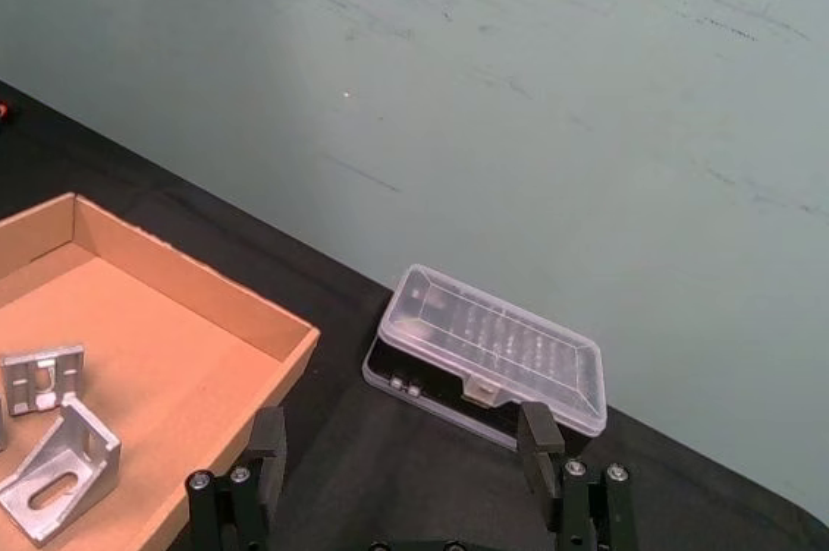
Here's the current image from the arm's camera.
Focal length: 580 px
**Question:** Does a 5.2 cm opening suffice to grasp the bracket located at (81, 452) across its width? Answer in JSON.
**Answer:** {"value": true}

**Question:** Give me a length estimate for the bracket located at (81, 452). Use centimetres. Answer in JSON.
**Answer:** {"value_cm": 5.5}

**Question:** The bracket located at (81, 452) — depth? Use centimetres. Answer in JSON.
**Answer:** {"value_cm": 27.5}

